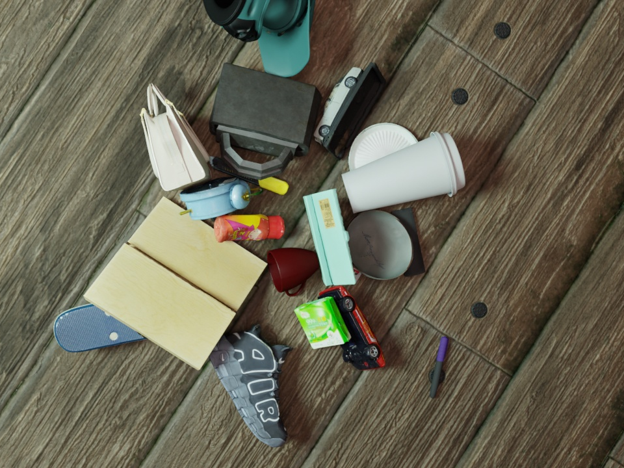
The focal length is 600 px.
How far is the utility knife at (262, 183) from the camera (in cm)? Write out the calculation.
Opposite edges: (209, 161), (288, 190)
True span across the line of sight ≈ 17.1 cm
Apparent span = √((288 - 209)² + (190 - 161)²) = 84 px
Distance = focal length · true span / apparent span = 600 · 17.1 / 84 = 122.1 cm
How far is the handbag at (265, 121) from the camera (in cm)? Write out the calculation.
Opposite edges: (275, 75), (249, 177)
True span across the line of sight ≈ 20.6 cm
Apparent span = √((275 - 249)² + (177 - 75)²) = 105 px
Distance = focal length · true span / apparent span = 600 · 20.6 / 105 = 117.7 cm
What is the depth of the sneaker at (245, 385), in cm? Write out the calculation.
Opposite edges: (222, 336), (284, 443)
True span across the line of sight ≈ 24.6 cm
Apparent span = √((284 - 222)² + (443 - 336)²) = 124 px
Distance = focal length · true span / apparent span = 600 · 24.6 / 124 = 119.0 cm
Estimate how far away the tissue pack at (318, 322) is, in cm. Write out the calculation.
Opposite edges: (312, 301), (332, 346)
True span across the line of sight ≈ 9.9 cm
Apparent span = √((332 - 312)² + (346 - 301)²) = 49 px
Distance = focal length · true span / apparent span = 600 · 9.9 / 49 = 121.2 cm
